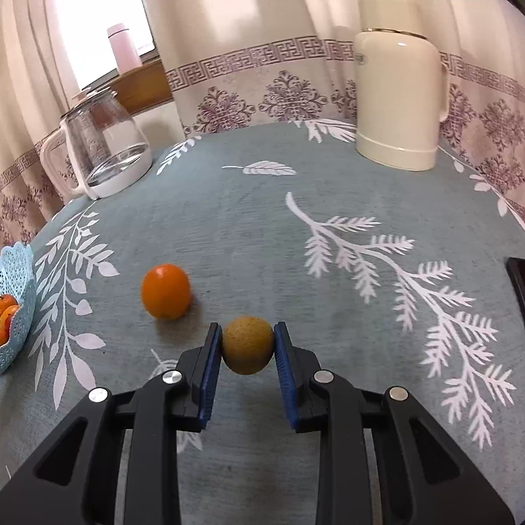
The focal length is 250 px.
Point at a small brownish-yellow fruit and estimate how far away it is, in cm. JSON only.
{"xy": [248, 338], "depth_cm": 10.9}
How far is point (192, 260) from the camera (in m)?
0.215
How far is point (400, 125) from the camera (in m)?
0.224
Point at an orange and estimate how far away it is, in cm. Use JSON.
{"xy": [165, 292], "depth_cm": 16.3}
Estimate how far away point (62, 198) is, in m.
0.605
